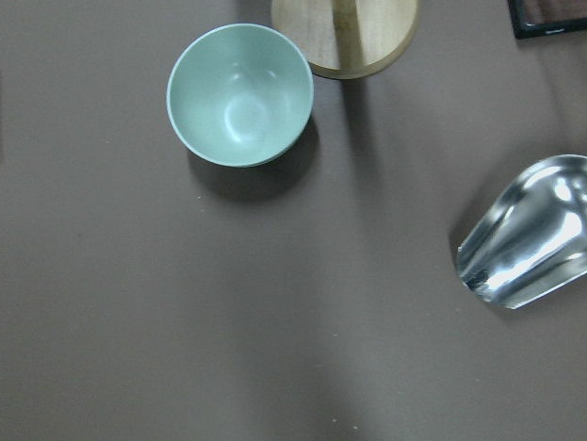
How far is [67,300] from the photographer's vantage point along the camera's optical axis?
1.463 ft

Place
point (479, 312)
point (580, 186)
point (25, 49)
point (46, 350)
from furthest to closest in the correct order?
point (25, 49) → point (46, 350) → point (479, 312) → point (580, 186)

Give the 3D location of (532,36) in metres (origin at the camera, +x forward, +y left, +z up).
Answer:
(0.421, -0.233, 0.179)

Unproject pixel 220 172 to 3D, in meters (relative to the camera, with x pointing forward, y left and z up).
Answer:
(0.442, 0.075, 0.048)

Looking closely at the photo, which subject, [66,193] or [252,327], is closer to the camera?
[252,327]

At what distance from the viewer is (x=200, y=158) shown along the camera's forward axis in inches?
17.59

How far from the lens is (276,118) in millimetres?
429

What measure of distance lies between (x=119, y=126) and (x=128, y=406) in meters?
0.284

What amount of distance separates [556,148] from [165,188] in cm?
38.2

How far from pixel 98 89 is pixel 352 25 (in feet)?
0.911

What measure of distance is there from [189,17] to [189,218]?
217 millimetres

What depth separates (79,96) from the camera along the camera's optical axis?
47.1cm

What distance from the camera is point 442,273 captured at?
1.332ft

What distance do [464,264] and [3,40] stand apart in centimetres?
54.9

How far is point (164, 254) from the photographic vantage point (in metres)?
0.439

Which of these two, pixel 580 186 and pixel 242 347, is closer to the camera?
pixel 580 186

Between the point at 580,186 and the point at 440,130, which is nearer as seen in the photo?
the point at 580,186

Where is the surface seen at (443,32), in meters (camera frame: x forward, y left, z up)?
(0.433, -0.150, 0.188)

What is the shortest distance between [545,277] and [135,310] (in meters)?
0.379

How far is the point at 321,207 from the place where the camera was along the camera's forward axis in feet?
1.398

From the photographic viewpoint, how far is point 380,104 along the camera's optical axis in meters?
0.431

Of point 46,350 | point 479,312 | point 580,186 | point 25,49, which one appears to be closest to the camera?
point 580,186

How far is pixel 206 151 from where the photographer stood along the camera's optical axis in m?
0.408
